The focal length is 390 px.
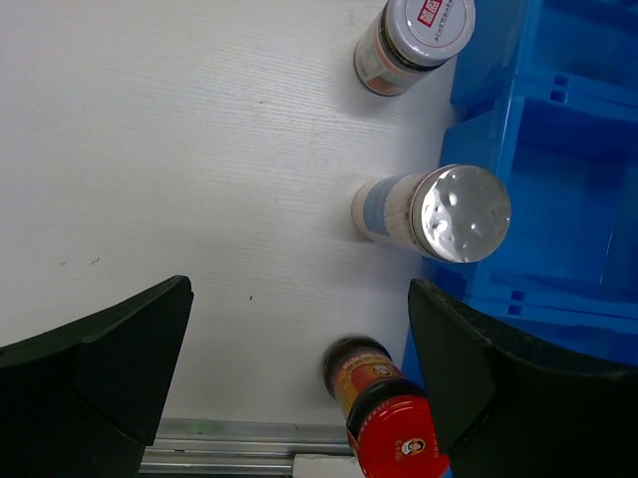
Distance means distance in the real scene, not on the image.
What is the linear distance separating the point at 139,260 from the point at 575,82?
0.364m

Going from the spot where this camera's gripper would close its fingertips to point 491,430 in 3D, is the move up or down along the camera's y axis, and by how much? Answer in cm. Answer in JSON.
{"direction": "down", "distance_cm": 2.2}

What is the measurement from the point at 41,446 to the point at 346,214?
1.022 ft

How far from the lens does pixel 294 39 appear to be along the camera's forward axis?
341mm

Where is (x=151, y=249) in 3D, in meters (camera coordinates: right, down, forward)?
(-0.140, 0.006, 0.340)

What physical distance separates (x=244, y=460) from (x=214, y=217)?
0.775 ft

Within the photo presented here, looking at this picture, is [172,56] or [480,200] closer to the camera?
[480,200]

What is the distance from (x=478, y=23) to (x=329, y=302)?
0.275 meters

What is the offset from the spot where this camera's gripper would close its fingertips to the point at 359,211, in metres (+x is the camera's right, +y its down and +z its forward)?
(0.047, -0.044, 0.191)

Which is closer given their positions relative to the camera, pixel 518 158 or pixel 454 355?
pixel 454 355

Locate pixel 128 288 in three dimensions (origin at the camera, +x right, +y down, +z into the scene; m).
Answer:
(-0.160, 0.040, 0.341)

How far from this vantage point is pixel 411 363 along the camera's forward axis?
0.366 meters

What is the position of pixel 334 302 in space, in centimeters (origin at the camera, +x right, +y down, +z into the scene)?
(2.2, 5.6, 37.2)

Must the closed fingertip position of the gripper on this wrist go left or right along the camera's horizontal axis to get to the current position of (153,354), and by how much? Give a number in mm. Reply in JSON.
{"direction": "left", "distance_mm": 42}

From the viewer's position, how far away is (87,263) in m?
0.333

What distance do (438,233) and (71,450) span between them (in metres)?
0.193

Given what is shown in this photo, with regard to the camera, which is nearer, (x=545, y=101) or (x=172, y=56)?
(x=545, y=101)

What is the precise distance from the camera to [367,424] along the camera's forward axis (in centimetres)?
24.8

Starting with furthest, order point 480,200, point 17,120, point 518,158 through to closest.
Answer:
1. point 518,158
2. point 17,120
3. point 480,200

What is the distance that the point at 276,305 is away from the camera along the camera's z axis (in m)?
0.363

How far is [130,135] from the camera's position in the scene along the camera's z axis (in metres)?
0.328

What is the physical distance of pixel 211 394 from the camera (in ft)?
1.189

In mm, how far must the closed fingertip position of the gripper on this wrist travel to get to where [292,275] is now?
214

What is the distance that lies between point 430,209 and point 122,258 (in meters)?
0.261

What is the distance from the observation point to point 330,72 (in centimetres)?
34.9

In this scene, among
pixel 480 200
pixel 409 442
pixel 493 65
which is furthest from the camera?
pixel 493 65

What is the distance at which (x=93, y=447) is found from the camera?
86mm
